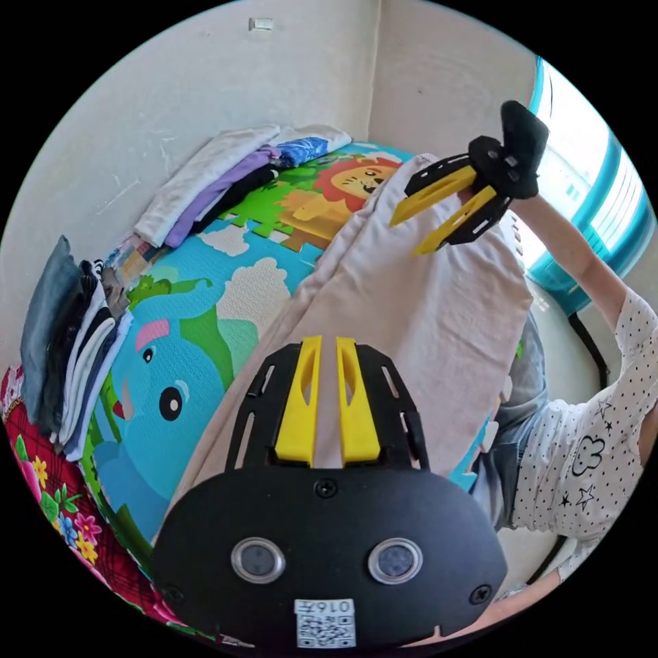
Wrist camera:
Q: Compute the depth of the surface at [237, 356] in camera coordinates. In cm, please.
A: 26.9 centimetres
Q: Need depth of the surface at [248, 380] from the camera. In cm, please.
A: 24.2 centimetres
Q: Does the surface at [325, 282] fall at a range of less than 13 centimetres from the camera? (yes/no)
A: no
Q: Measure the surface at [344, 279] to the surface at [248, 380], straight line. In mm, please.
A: 207 millimetres
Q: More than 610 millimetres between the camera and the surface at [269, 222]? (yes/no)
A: no
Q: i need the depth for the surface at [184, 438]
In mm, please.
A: 217 millimetres
